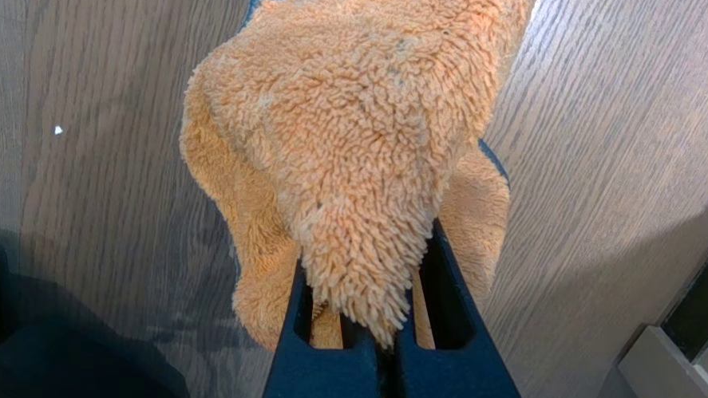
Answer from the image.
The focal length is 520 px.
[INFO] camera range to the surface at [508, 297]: 18.9 in
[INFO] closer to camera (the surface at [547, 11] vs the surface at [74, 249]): the surface at [547, 11]
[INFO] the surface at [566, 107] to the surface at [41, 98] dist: 16.7 in
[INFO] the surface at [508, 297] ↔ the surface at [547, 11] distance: 9.8 in
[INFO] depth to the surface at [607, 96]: 15.8 in
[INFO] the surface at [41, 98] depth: 16.3 in
